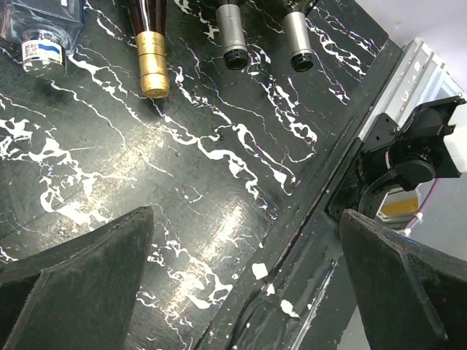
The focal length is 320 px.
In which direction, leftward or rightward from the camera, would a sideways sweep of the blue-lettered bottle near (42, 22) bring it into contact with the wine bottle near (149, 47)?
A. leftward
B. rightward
B
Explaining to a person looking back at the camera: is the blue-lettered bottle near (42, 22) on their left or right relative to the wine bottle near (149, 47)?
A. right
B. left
A
